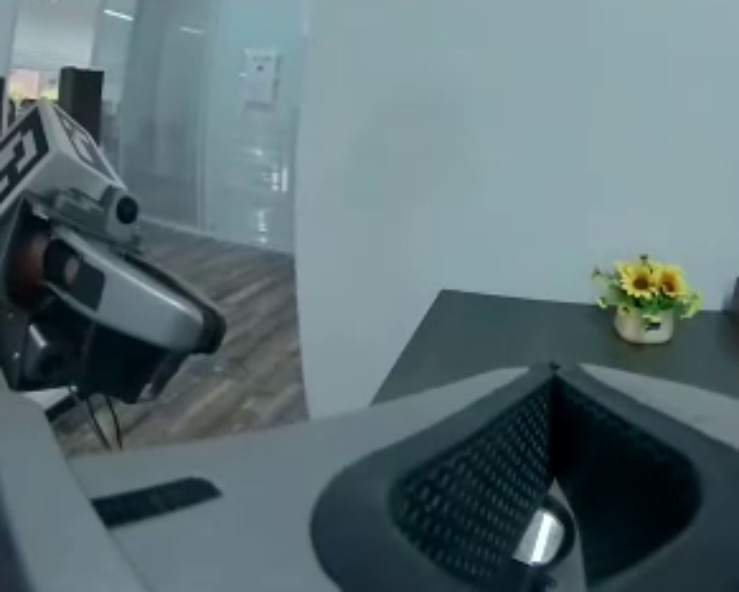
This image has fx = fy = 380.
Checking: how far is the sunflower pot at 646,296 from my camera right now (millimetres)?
613 mm.
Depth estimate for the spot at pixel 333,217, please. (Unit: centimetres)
105.2 cm.
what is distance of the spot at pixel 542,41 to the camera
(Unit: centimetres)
66.8 cm.
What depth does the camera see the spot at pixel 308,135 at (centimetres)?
99.7 cm.
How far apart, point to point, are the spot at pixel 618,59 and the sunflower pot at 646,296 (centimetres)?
54.1 cm.
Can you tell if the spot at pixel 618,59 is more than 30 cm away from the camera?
Yes.
